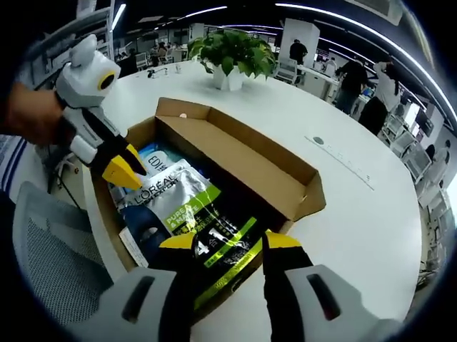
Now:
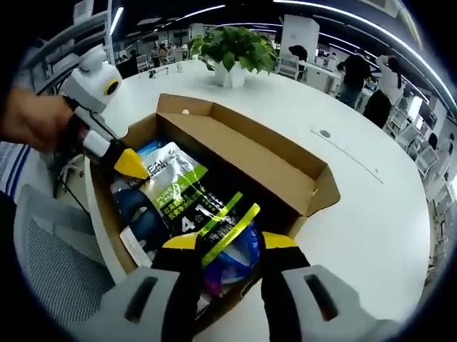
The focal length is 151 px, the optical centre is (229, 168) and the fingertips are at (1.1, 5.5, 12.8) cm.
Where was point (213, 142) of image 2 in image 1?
[209, 148]
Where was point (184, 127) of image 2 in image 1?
[181, 132]
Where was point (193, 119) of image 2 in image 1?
[190, 123]
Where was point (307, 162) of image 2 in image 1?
[299, 169]
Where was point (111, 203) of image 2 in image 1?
[110, 204]
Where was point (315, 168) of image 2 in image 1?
[306, 175]
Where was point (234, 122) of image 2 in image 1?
[230, 127]
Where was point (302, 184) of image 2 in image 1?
[292, 190]
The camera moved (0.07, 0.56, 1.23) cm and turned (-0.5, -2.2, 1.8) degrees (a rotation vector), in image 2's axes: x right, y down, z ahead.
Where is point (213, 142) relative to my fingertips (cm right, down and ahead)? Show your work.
Match in image 1: (209, 148)
Lens distortion: small
With the camera's turn undone = (209, 148) rotated by (0.5, 2.2, -1.8) degrees = (214, 147)
Disparity in y = 147 − 142 = 5 px, too small to triangulate
Depth by eye ≈ 20.7 cm
Right of the camera = (x − centre x) × depth / focal length = (213 − 229) × 20.7 / 151 = -2.2 cm
Down from the camera = (y − centre y) × depth / focal length = (142 − 168) × 20.7 / 151 = -3.6 cm
Offset = (right, down, depth) − fingertips = (-2.2, -3.6, 20.7) − (1.1, 5.5, 12.8) = (-3.3, -9.1, 7.9) cm
Would the fingertips close on that exact spot? no
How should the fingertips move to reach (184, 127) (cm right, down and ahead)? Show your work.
Match in image 1: (181, 132)
Lens distortion: small
With the camera's turn undone = (181, 132) rotated by (0.5, 2.2, -1.8) degrees = (186, 132)
Disparity in y = 132 − 127 = 5 px, too small to triangulate
Depth by eye ≈ 22.3 cm
Right of the camera ≈ -7.0 cm
Down from the camera ≈ -6.4 cm
Offset = (right, down, depth) − fingertips = (-7.0, -6.4, 22.3) − (1.1, 5.5, 12.8) = (-8.1, -11.9, 9.5) cm
Would the fingertips close on that exact spot? no
